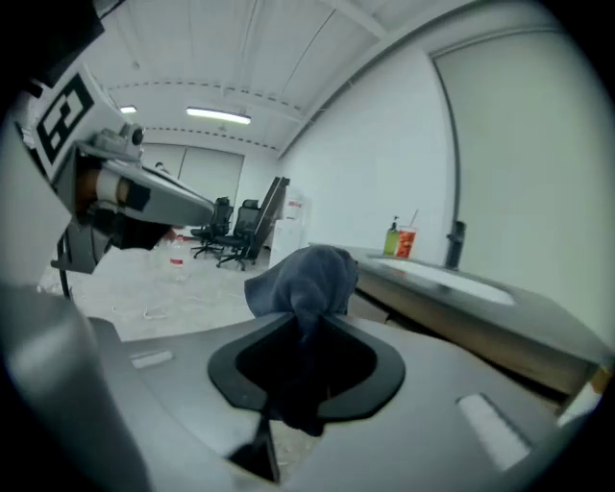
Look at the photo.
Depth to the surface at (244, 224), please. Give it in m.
2.35
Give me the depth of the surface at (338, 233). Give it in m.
1.27
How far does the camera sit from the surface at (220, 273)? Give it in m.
1.78
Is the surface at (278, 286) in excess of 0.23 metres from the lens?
no
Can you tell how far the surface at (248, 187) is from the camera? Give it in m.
3.48
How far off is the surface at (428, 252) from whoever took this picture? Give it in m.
0.60
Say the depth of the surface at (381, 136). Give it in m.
0.86
